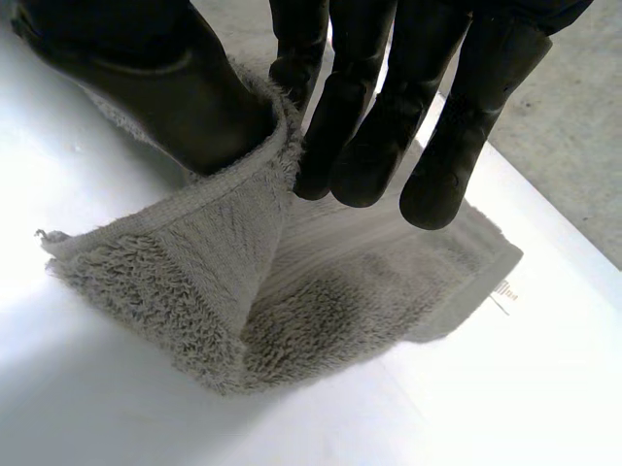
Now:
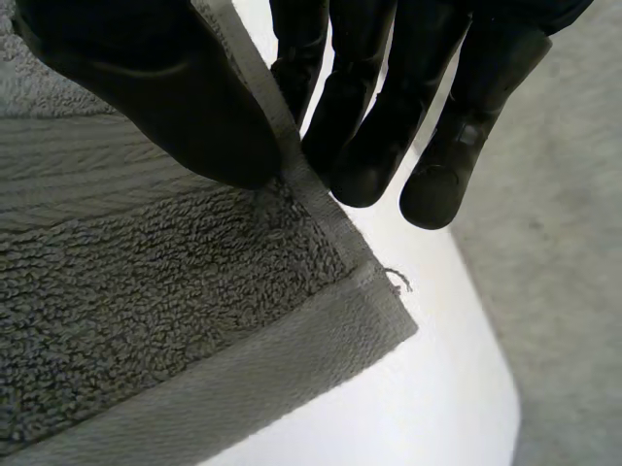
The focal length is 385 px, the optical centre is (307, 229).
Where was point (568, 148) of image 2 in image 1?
out of view
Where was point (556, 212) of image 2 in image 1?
out of view
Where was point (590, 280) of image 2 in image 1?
out of view
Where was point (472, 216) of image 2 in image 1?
[583, 198]
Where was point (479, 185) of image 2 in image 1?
[580, 168]
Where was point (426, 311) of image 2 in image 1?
[583, 290]
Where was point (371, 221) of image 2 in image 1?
[505, 226]
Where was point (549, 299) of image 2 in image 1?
out of view
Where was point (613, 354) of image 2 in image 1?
out of view
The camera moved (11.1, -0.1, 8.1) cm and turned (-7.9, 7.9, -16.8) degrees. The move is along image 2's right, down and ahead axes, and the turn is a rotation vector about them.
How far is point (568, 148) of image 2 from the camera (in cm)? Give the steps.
Same point in image 1: out of view, so can't triangulate
Depth by eye ~ 46.5 cm
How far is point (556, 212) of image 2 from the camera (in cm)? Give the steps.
Same point in image 1: out of view, so can't triangulate
Depth by eye ~ 48.5 cm
